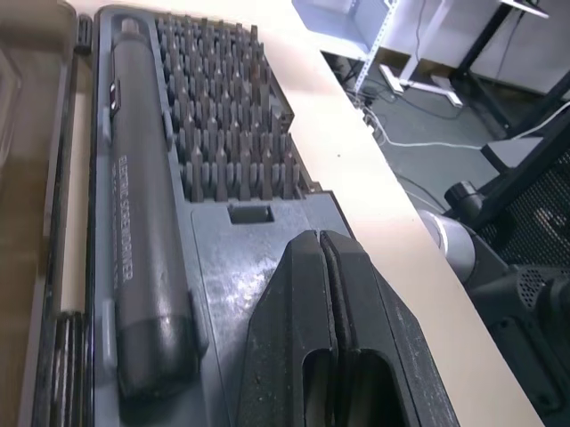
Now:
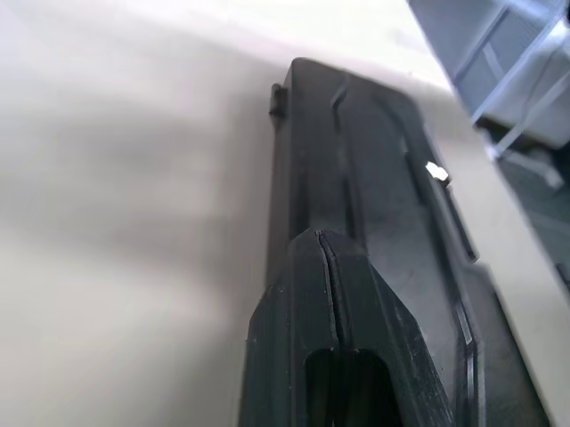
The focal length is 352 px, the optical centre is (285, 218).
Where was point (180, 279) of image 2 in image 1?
out of view
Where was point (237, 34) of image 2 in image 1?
out of view
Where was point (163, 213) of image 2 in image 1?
out of view
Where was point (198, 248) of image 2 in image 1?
out of view
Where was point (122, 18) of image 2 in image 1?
out of view
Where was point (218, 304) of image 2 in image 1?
out of view
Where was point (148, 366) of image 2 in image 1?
out of view
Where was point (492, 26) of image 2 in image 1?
out of view
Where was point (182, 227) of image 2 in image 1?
out of view
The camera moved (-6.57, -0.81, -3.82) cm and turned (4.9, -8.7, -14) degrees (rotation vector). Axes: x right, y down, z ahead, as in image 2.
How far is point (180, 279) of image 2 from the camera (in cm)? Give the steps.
Same point in image 1: out of view, so can't triangulate
Estimated depth ≈ 10.8 cm
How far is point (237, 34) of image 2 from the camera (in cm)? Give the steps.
Same point in image 1: out of view, so can't triangulate
Estimated depth ≈ 22.8 cm
